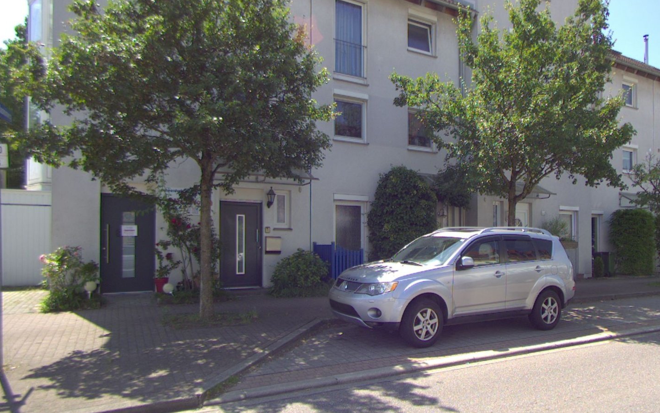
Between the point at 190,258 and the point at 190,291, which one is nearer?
the point at 190,291

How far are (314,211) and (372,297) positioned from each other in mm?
6217

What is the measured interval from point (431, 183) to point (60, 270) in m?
8.41

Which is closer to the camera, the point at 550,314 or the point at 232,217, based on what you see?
the point at 550,314

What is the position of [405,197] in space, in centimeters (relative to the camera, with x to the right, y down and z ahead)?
(198, -24, 1178)

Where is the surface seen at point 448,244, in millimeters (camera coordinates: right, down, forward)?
(2259, 683, 8456)

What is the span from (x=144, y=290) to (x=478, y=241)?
23.8 ft

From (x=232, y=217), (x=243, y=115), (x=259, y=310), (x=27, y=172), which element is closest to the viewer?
(x=243, y=115)

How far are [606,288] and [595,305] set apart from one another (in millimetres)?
2459

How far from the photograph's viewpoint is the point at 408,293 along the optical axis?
620 cm

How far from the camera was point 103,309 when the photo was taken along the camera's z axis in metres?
8.34

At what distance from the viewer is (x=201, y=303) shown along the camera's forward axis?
7.66 metres

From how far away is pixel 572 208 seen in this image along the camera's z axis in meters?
15.8

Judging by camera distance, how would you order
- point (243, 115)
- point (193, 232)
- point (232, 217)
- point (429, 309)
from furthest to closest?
point (232, 217) > point (193, 232) > point (243, 115) > point (429, 309)

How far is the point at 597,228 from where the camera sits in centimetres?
1727

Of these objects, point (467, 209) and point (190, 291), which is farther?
point (467, 209)

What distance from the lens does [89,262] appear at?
31.9 ft

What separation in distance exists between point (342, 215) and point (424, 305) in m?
6.64

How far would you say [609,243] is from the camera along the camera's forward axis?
17.3 m

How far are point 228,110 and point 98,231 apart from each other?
5694 millimetres

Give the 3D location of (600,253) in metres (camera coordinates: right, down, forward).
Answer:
(10.28, 1.71, 16.24)

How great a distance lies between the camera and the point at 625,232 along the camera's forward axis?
16212mm

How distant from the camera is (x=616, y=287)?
11.5 meters
